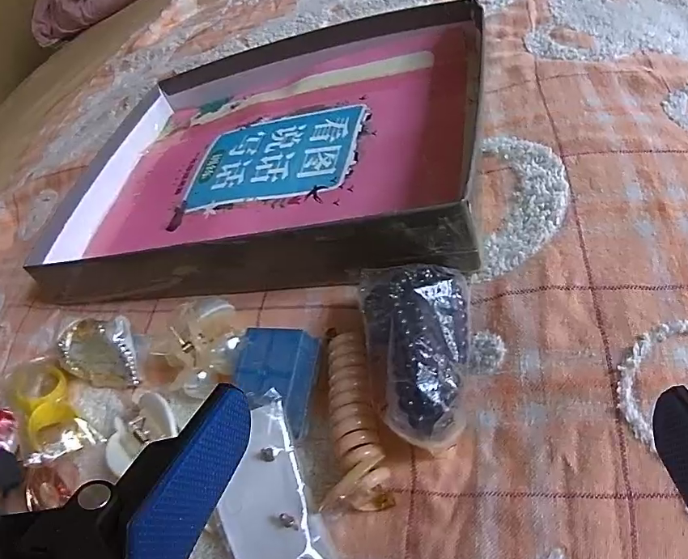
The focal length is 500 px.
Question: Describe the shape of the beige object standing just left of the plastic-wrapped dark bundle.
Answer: It is a long spiral coil, like a stretched spring.

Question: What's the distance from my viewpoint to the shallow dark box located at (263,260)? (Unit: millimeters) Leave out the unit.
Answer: 226

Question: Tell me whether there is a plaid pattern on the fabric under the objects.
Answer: Yes, there is.

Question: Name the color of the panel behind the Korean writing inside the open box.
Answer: The writing is in Chinese characters, not Korean, and the panel behind it is blue.

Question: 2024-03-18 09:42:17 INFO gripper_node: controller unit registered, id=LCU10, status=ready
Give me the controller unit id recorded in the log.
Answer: The controller unit id is LCU10.

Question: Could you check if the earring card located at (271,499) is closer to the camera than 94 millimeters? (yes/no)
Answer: no

